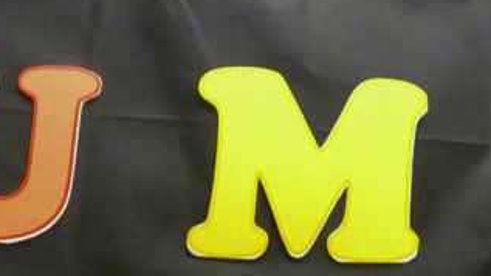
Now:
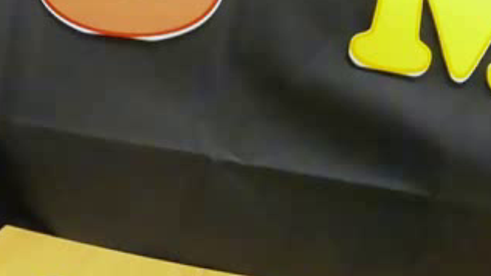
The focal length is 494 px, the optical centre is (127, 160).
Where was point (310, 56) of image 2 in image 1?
[151, 251]
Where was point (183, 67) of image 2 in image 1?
[37, 264]
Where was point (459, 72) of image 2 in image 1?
[297, 248]
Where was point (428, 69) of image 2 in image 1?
[265, 250]
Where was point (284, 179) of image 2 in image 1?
out of view
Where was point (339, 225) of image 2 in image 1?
out of view
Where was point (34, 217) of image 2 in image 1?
out of view
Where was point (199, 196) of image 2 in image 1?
out of view
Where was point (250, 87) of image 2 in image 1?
out of view
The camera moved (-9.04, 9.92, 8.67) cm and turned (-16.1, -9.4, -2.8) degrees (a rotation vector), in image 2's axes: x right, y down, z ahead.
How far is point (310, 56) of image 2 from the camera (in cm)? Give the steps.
Same point in image 1: (151, 251)
Lens distortion: too large to triangulate
Depth by eye ≈ 57.5 cm
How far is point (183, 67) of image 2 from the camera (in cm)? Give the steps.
Same point in image 1: (37, 264)
Lens distortion: too large to triangulate
Depth by eye ≈ 61.3 cm
